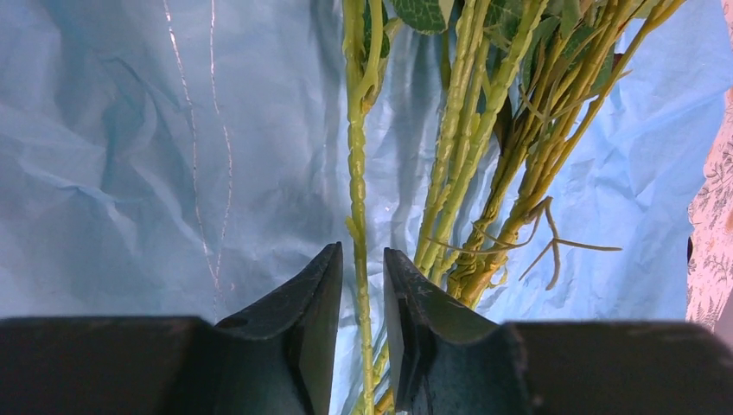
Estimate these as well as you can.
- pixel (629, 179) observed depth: 25.4 centimeters
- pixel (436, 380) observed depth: 5.2 centimeters
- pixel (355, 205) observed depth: 14.2 centimeters
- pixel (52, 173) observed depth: 9.1 centimeters
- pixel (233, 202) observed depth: 13.3 centimeters
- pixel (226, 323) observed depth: 7.5 centimeters
